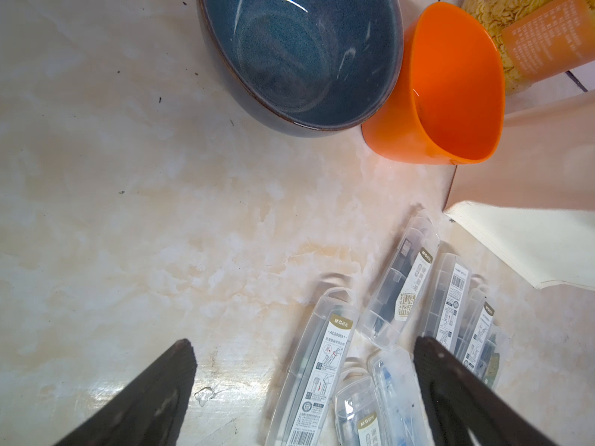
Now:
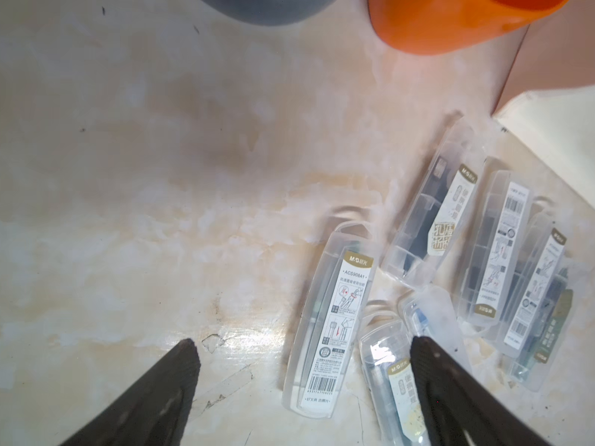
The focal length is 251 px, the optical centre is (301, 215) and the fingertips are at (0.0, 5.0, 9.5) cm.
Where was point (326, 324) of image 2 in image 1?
[310, 380]
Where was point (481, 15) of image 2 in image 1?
[437, 153]
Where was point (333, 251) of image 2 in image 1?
[322, 313]
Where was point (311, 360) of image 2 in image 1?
[294, 414]
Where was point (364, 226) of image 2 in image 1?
[346, 291]
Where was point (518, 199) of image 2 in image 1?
[461, 277]
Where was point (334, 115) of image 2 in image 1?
[330, 198]
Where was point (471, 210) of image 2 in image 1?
[427, 283]
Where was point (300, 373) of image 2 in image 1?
[283, 427]
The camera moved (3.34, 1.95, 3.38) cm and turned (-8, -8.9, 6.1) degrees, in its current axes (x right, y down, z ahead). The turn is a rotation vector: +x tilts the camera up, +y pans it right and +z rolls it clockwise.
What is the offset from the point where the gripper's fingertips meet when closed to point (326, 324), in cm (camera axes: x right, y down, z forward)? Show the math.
Match in image 1: (310, 380)
Lens distortion: small
With the camera's turn undone = (310, 380) rotated by (8, 8.9, -6.1) degrees = (362, 333)
Parallax in x = 362 - 326 = 36 px
Pixels from centre = 362 - 301 = 61 px
Depth = (focal length * move right - pixels from centre * move ahead) / parallax = (251 * 3.34 - 61 * 3.38) / 36 = (838.34 - 206.18) / 36 = 632.16 / 36 = 17.6 cm
Right of the camera ≈ 1.7 cm
Down from the camera ≈ 7.2 cm
Offset = (right, down, depth) - fingertips = (1.7, 7.2, 17.6) - (0.0, 5.0, 9.5) = (1.7, 2.2, 8.1) cm
Would closing now pinch that exact spot? no
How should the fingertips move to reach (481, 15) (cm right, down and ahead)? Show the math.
Match in image 1: (437, 153)
Lens distortion: small
With the camera's turn undone = (437, 153) rotated by (8, 8.9, -6.1) degrees = (491, 86)
Parallax in y = 86 - 15 = 71 px
Pixels from centre = 86 - 215 = -129 px
Depth = (focal length * move down - pixels from centre * move ahead) / parallax = (251 * 1.95 - (-129) * 3.38) / 71 = (489.45 - (-436.02)) / 71 = 925.47 / 71 = 13.0 cm
Right of the camera ≈ 9.3 cm
Down from the camera ≈ -9.7 cm
Offset = (right, down, depth) - fingertips = (9.3, -9.7, 13.0) - (0.0, 5.0, 9.5) = (9.3, -14.7, 3.5) cm
Would closing now pinch that exact spot? no
